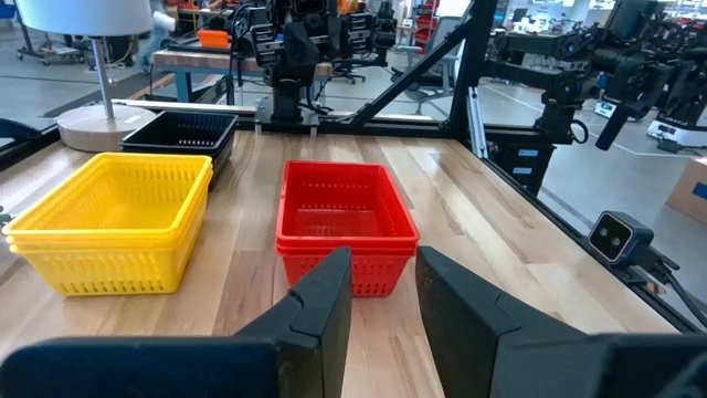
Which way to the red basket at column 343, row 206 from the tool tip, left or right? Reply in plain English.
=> Left!
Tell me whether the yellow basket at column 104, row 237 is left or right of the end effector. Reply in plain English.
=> Left for the yellow basket at column 104, row 237.
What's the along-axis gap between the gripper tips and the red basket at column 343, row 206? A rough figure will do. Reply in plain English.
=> Approx. 32cm.
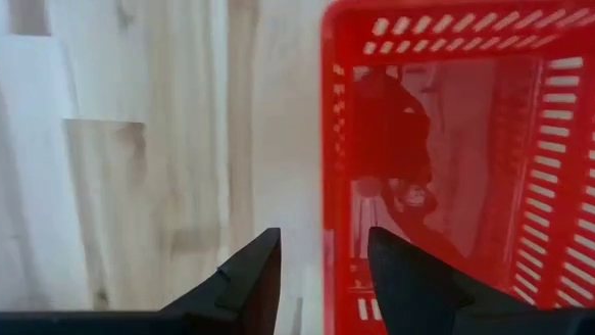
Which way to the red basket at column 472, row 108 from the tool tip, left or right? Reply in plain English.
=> Right!
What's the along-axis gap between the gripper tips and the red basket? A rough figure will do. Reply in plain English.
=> Approx. 7cm.
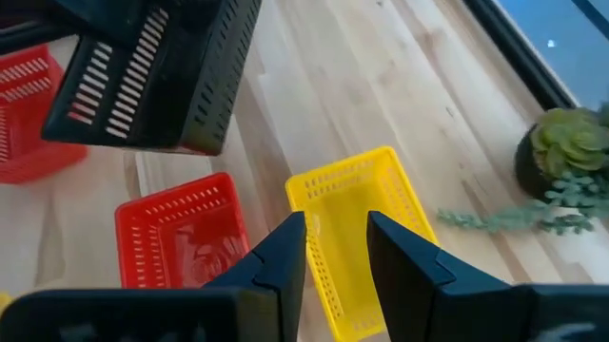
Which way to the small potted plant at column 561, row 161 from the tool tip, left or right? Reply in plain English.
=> Right!
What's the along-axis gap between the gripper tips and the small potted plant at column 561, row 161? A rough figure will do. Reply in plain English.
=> Approx. 18cm.
